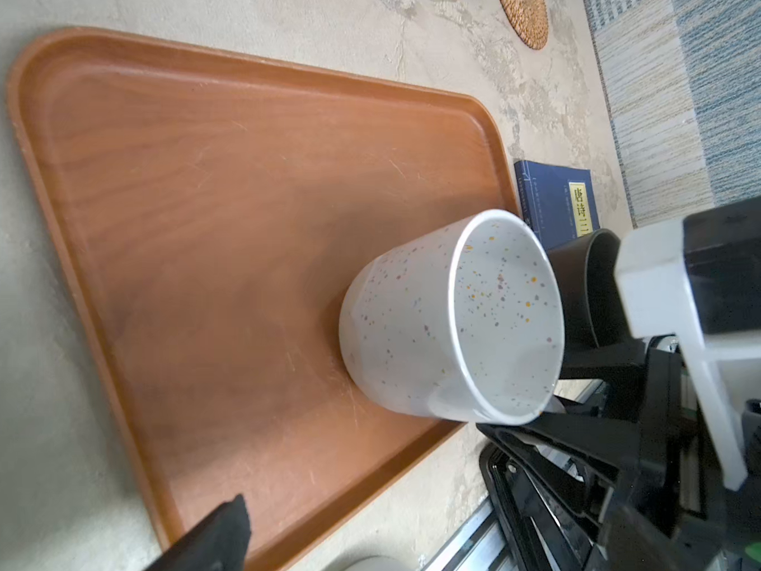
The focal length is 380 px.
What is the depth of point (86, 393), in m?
0.141
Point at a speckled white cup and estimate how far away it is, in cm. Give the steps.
Location: (432, 323)
Endpoints: (447, 419), (458, 221)
Apparent size = sqrt((458 - 447)^2 + (419 - 221)^2) = 198 px
Real size: about 8.1 cm
Depth = focal length * real size / apparent size = 380 * 8.1 / 198 = 15.5 cm
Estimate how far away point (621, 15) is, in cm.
60.2
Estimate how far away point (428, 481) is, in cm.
24.8
